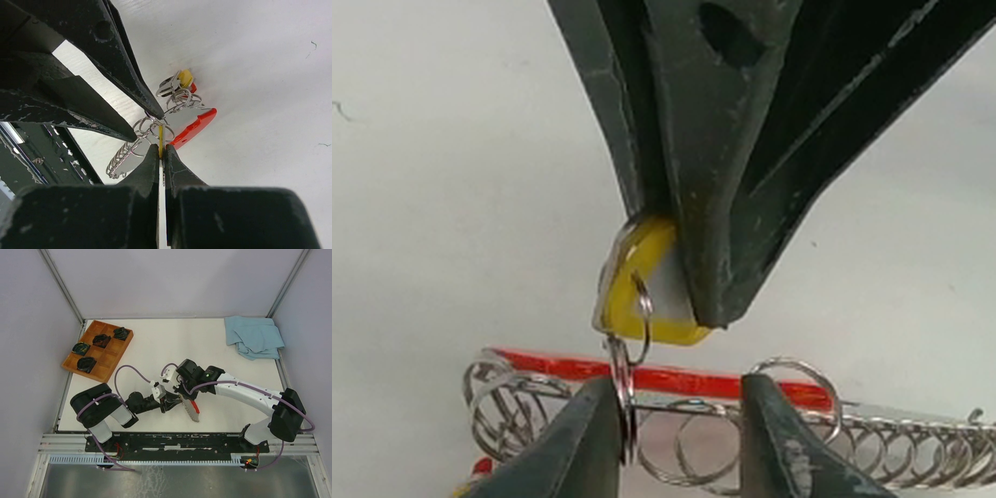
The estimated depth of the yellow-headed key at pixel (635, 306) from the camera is 13.4 cm.
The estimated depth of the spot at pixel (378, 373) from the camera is 26.5 cm.
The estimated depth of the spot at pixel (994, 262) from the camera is 32.5 cm.
